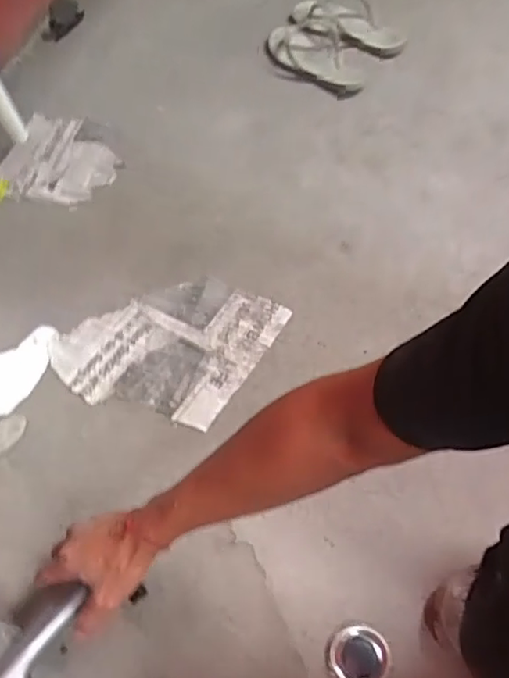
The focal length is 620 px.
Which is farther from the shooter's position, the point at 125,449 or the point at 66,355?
the point at 66,355

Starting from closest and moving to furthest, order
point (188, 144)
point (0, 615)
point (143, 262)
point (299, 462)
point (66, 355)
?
point (299, 462), point (0, 615), point (66, 355), point (143, 262), point (188, 144)

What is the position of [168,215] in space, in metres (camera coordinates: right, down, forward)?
(-0.137, -0.194, 1.002)

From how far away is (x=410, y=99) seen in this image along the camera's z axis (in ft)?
3.56

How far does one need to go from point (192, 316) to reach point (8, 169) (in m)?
0.53

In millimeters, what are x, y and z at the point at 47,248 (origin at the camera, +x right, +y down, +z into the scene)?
(-324, -139, 980)

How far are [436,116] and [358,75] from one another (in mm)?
181

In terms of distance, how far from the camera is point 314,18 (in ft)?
3.96

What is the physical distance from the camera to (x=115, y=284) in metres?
0.96

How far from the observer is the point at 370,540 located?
676mm

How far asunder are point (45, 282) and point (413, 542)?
2.147 ft

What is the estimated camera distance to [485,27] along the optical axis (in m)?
1.20

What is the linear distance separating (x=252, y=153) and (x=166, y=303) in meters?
0.34

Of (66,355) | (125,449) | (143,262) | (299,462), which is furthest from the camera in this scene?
(143,262)

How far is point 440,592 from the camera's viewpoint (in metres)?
0.62

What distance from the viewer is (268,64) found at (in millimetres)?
1216

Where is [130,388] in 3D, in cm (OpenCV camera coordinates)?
(-16.2, 6.6, 80.2)

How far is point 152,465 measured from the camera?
0.73 m

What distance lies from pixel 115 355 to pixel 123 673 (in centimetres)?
39.5

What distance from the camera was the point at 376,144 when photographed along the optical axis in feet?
3.38

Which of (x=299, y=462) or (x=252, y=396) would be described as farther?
(x=252, y=396)

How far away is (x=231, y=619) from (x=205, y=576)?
5.1 cm

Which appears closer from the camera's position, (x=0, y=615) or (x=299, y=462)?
(x=299, y=462)
